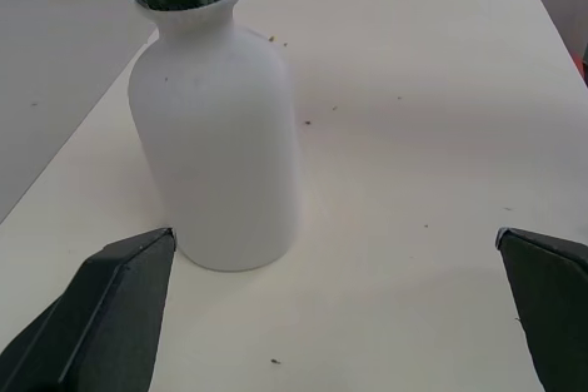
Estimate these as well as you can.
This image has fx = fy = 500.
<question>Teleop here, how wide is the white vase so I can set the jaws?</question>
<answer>It measures about 3 inches.</answer>
